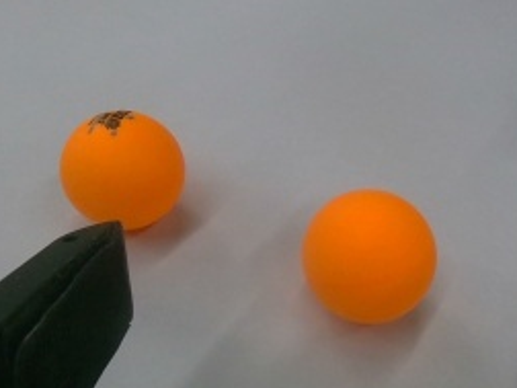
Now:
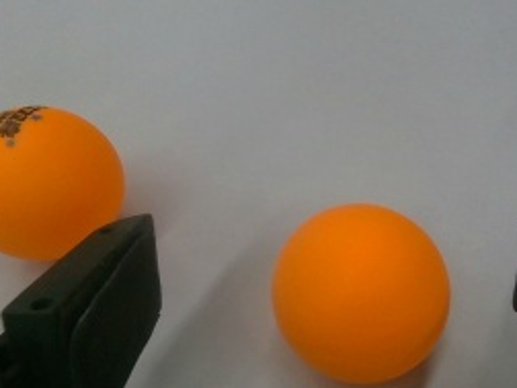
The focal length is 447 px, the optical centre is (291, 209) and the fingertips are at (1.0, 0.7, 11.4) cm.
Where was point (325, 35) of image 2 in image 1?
[348, 68]
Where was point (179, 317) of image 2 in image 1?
[221, 278]
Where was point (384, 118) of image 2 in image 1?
[393, 135]
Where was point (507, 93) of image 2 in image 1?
[495, 120]
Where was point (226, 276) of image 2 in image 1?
[262, 249]
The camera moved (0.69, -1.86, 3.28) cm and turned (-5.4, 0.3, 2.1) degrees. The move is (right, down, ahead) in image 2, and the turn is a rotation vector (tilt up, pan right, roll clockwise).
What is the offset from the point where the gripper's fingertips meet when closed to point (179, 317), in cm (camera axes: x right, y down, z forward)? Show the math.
Match in image 1: (221, 278)
Lens distortion: small
With the camera's turn undone = (221, 278) rotated by (5.4, -0.3, -2.1) degrees = (221, 238)
Disparity in y = 238 − 317 = -79 px
Pixels from centre = 238 − 209 = 29 px
Depth = (focal length × move down − pixels from centre × move ahead) ÷ disparity = (447 × (-1.86) − 29 × 3.28) ÷ (-79) = (-831.42 − 95.12) ÷ (-79) = -926.54 ÷ (-79) = 11.7 cm
Right of the camera = (x − centre x) × depth ÷ focal length = (179 − 291) × 11.7 ÷ 447 = -2.9 cm
Down from the camera = (y − centre y) × depth ÷ focal length = (317 − 209) × 11.7 ÷ 447 = 2.8 cm
From the fingertips = (right, down, depth) − fingertips = (-2.9, 2.8, 11.7) − (1.0, 0.7, 11.4) = (-3.9, 2.1, 0.3) cm
If I closed now, would that point be between the fingertips? no
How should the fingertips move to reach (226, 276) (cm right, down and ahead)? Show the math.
Match in image 1: (262, 249)
Lens distortion: small
With the camera's turn undone = (262, 249) rotated by (5.4, -0.3, -2.1) degrees = (260, 208)
Disparity in y = 208 − 276 = -68 px
Pixels from centre = 208 − 209 = -1 px
Depth = (focal length × move down − pixels from centre × move ahead) ÷ disparity = (447 × (-1.86) − (-1) × 3.28) ÷ (-68) = (-831.42 − (-3.28)) ÷ (-68) = -828.14 ÷ (-68) = 12.2 cm
Right of the camera = (x − centre x) × depth ÷ focal length = (226 − 291) × 12.2 ÷ 447 = -1.8 cm
Down from the camera = (y − centre y) × depth ÷ focal length = (276 − 209) × 12.2 ÷ 447 = 1.8 cm
From the fingertips = (right, down, depth) − fingertips = (-1.8, 1.8, 12.2) − (1.0, 0.7, 11.4) = (-2.8, 1.1, 0.8) cm
If I closed now, would that point be between the fingertips? maybe
